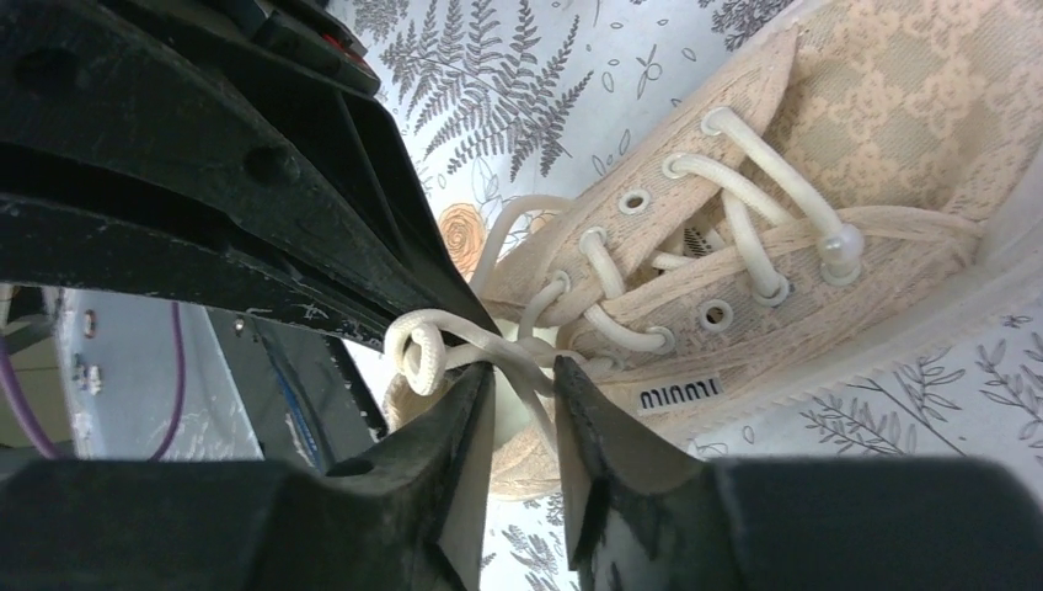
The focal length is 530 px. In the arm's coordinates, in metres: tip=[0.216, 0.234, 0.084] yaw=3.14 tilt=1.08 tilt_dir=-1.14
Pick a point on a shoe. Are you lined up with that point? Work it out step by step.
Shoe: pixel (860, 129)
Where the gripper would land if lowered straight down: (523, 366)
Offset right in the picture ≈ 0.079 m
Offset up in the picture ≈ 0.062 m
Picture right, in the arm's axes = (cos(yaw), sin(yaw)) = (cos(3.14), sin(3.14)) = (-1.000, 0.002)
Picture up, in the arm's axes = (-sin(yaw), cos(yaw)) = (-0.002, -1.000)
Move = offset right × picture right + offset up × picture up = 0.079 × (-1.000, 0.002) + 0.062 × (-0.002, -1.000) = (-0.079, -0.062) m
New position = tip + move = (0.216, 0.234) + (-0.079, -0.062) = (0.137, 0.172) m
Length of the move = √((-0.079)² + (-0.062)²) = 0.100 m
Lined up (within 0.02 m)? 0.100 ≥ 0.02, so no
